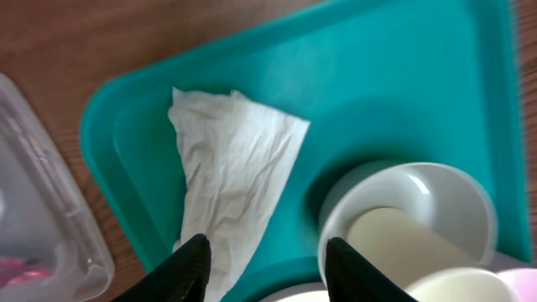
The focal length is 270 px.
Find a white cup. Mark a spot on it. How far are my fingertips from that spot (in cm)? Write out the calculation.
Where the fingertips would meet: at (267, 248), depth ≈ 9.5 cm
White cup: at (465, 284), depth ≈ 14.4 cm
Ahead = object depth - fingertip depth = 14.4 - 9.5 = 4.9 cm
Right of the fingertips ≈ 10.5 cm
Down from the fingertips ≈ 3.7 cm
Straight-line distance = √(ahead² + right² + down²) = √(4.9² + 10.5² + 3.7²) = 12.2 cm
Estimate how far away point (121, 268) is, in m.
0.230
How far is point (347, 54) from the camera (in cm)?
19.2
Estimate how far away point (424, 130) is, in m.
0.210
